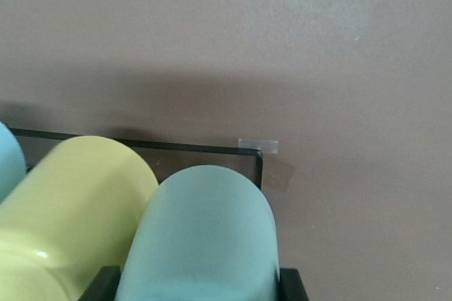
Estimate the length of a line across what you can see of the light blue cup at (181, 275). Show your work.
Real span ~ 5.5 cm
Opposite edges: (123, 275), (277, 275)
Apparent span = 277 - 123 = 154 px
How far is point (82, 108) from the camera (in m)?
0.30
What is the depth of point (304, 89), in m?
0.29
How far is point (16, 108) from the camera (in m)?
0.30
